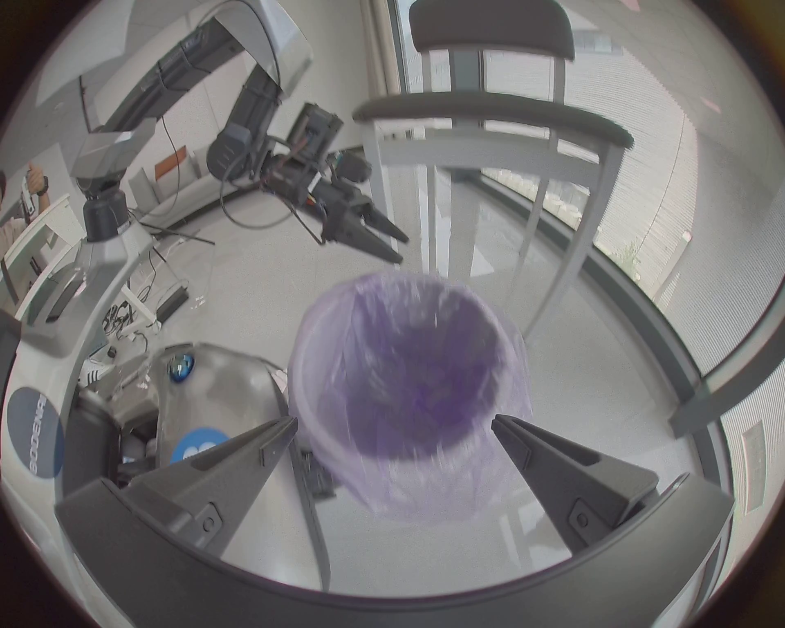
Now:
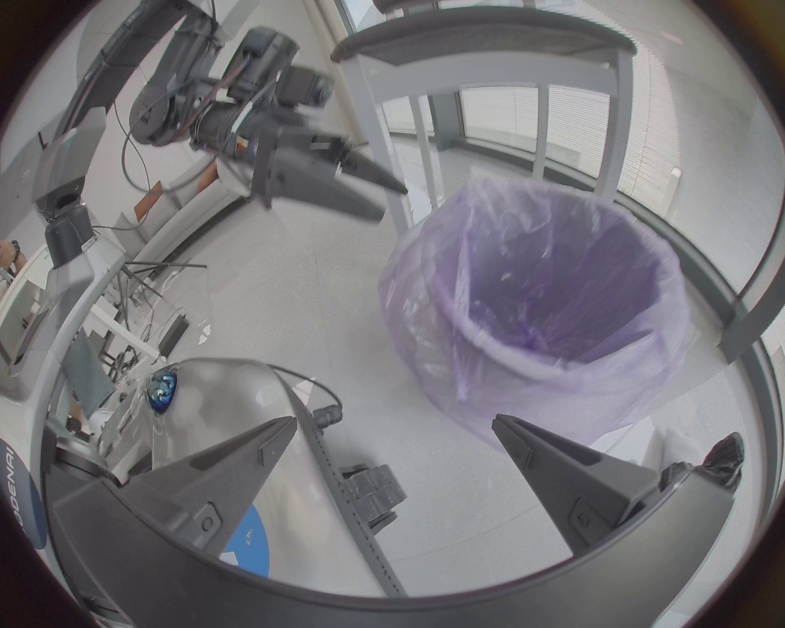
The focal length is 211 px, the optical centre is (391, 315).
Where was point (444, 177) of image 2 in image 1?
[448, 211]
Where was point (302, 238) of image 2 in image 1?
[307, 241]
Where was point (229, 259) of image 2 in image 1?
[237, 242]
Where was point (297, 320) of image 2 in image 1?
[288, 319]
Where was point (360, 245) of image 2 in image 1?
[357, 262]
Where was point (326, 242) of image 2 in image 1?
[328, 251]
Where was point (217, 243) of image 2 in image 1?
[228, 221]
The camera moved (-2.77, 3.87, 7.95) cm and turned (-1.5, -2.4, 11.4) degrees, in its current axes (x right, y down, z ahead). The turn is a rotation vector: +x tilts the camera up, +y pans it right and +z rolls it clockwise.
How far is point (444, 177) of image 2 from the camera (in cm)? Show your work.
Same point in image 1: (448, 211)
Lens distortion: too large to triangulate
Depth: about 75.3 cm
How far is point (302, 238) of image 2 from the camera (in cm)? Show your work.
Same point in image 1: (307, 241)
Lens distortion: too large to triangulate
Depth: about 78.5 cm
